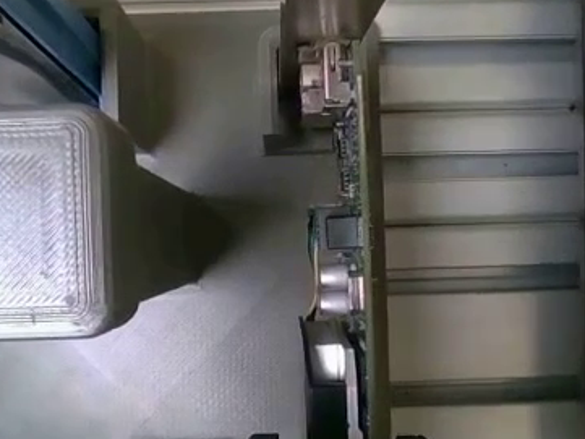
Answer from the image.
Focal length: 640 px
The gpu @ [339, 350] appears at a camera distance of 14.3 cm.
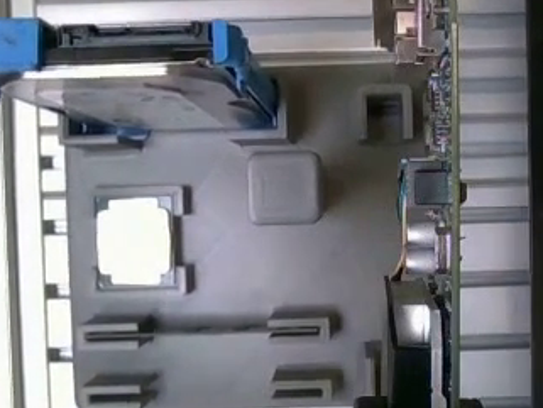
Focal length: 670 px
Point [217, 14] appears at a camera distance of 41.7 cm.
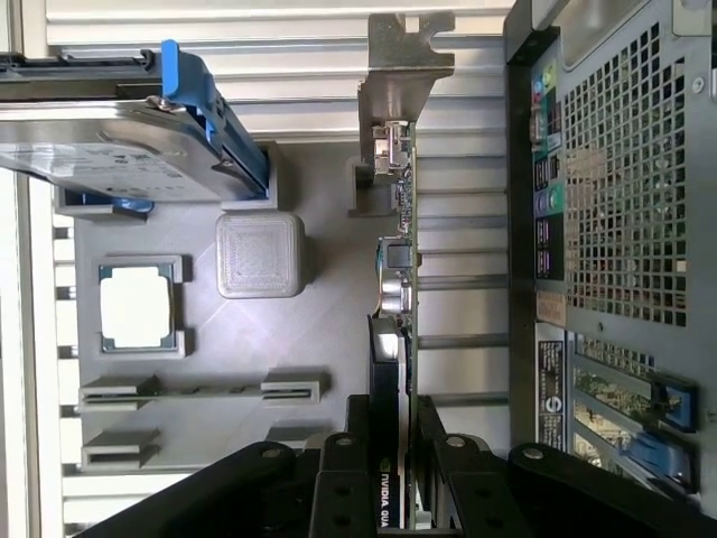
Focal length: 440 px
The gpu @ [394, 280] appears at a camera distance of 16.0 cm.
